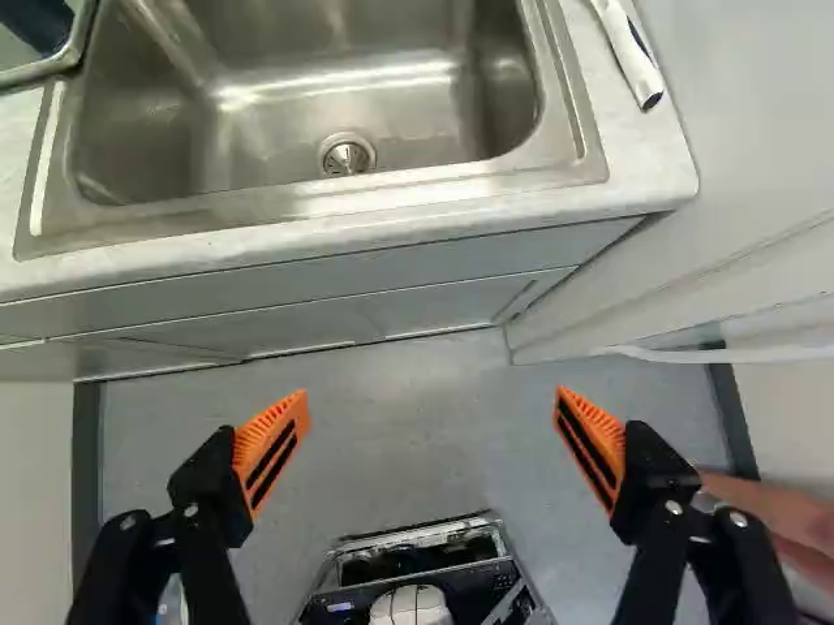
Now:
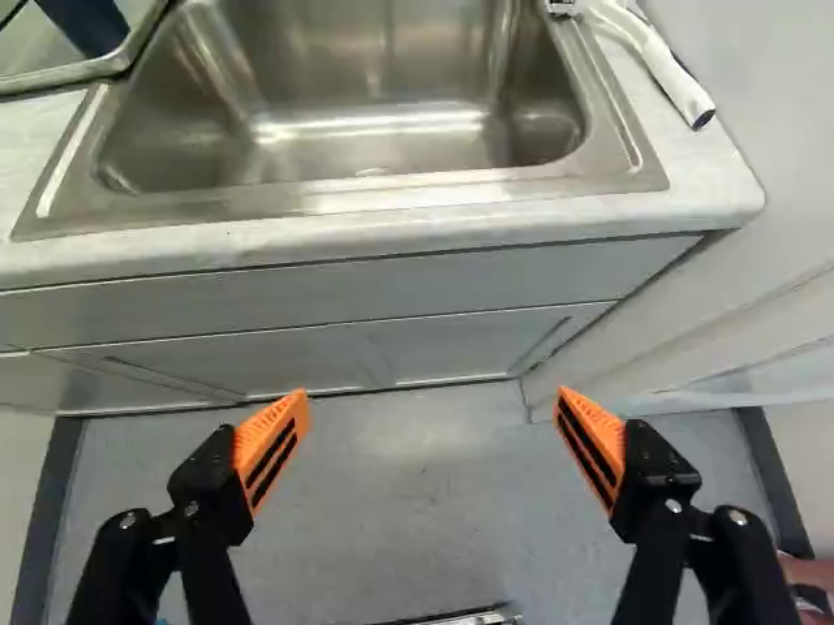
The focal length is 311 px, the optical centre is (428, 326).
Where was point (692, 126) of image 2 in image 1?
[642, 107]
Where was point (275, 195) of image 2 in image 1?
[250, 202]
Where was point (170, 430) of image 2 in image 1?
[183, 387]
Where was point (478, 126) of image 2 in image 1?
[449, 79]
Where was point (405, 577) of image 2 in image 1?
[406, 495]
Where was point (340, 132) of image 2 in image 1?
[306, 91]
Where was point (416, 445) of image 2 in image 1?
[409, 389]
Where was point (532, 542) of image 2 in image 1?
[512, 463]
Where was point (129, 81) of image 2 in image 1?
[83, 73]
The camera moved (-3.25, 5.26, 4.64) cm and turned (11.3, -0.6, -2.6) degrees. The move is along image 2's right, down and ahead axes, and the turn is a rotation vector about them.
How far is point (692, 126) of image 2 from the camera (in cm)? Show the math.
Same point in image 1: (642, 107)
Lens distortion: small
Corrected for the turn = (642, 107) rotated by (-11.3, 0.6, 2.6) degrees = (632, 196)
Disparity in y = 196 − 126 = 70 px
Pixels from centre = 196 − 326 = -130 px
Depth = (focal length × move down − pixels from centre × move ahead) ÷ disparity = (311 × 5.26 − (-130) × 4.64) ÷ 70 = (1635.86 − (-603.2)) ÷ 70 = 2239.06 ÷ 70 = 32.0 cm
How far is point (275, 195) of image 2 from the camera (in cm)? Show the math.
Same point in image 1: (250, 202)
Lens distortion: small
Corrected for the turn = (250, 202) rotated by (-11.3, 0.6, 2.6) degrees = (268, 262)
Disparity in y = 262 − 195 = 67 px
Pixels from centre = 262 − 326 = -64 px
Depth = (focal length × move down − pixels from centre × move ahead) ÷ disparity = (311 × 5.26 − (-64) × 4.64) ÷ 67 = (1635.86 − (-296.96)) ÷ 67 = 1932.82 ÷ 67 = 28.8 cm
